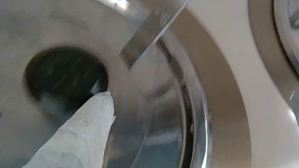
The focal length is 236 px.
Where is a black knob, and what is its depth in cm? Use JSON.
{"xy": [63, 72], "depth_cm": 15.3}
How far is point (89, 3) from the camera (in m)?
0.194
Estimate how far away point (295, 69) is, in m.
0.257
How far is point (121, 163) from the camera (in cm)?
15.7
